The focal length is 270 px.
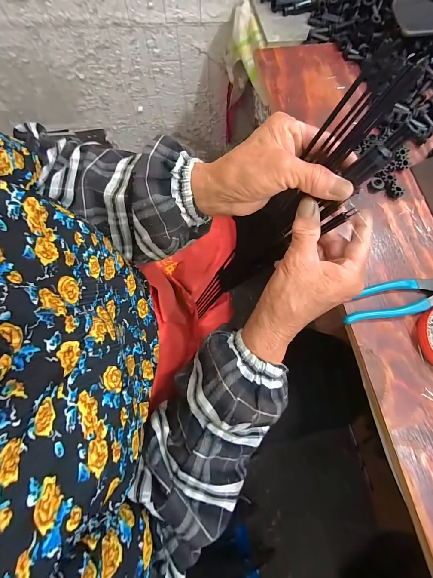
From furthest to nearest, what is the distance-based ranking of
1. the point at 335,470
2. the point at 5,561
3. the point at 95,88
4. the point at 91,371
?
the point at 335,470 > the point at 95,88 > the point at 91,371 > the point at 5,561

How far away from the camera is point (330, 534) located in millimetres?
1037

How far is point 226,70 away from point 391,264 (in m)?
0.71

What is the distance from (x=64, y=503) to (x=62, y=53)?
33.29 inches

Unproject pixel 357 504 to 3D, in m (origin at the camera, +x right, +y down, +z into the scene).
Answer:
(0.437, 0.633, 0.904)

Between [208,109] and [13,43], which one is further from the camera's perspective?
[208,109]

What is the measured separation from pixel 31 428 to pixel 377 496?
1.09 m

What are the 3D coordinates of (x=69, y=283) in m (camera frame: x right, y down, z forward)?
(-0.106, -0.009, 0.208)

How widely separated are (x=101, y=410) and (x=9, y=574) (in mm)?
78

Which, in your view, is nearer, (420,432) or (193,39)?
(420,432)

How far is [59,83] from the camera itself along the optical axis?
661 millimetres

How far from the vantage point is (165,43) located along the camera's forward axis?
0.59m

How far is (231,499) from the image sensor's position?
0.854 ft

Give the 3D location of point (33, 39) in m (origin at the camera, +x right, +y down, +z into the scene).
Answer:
(-0.408, -0.565, 0.556)

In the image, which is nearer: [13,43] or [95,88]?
[13,43]

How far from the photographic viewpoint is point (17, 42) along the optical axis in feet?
1.83

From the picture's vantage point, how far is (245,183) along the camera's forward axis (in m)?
0.20

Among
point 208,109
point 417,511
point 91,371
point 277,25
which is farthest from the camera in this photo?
point 208,109

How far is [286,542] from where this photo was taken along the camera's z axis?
1.04m

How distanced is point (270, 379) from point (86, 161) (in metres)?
0.26

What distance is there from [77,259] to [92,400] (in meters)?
0.10

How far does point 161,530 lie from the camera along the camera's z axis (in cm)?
25.0

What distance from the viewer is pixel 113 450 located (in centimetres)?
21.5
